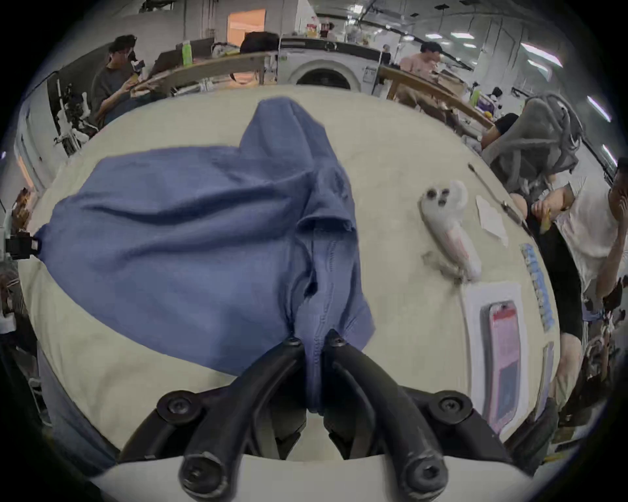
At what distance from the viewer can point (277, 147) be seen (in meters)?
0.178

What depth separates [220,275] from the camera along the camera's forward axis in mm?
123

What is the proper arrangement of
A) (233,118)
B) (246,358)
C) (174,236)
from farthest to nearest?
(233,118), (174,236), (246,358)

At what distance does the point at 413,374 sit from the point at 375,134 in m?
0.402

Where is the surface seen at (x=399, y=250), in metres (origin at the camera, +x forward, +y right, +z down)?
(0.175, 0.086, 0.000)

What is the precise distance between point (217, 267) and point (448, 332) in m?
0.208

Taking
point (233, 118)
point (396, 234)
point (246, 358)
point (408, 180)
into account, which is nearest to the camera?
point (246, 358)

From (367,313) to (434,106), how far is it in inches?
95.35

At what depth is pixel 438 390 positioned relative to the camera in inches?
4.09

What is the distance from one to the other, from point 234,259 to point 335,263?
7.4cm

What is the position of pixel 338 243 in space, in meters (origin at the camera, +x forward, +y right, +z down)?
(0.130, 0.017, -0.005)

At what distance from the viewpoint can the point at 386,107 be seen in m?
0.546

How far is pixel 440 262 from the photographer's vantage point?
167 millimetres

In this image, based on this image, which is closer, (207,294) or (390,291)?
(207,294)

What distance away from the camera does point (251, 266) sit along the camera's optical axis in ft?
0.427

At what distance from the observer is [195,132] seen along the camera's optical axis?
0.274 meters

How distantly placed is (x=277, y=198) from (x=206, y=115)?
1.357 ft

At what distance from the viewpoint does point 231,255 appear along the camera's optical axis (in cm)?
13.3

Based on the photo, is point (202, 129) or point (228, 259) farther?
point (202, 129)

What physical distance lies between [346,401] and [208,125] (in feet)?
1.517

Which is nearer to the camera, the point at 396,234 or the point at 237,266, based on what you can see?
the point at 237,266

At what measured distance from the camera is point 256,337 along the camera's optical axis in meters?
0.109

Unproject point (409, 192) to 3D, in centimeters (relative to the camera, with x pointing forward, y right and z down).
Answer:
(22.8, 13.2, -8.1)
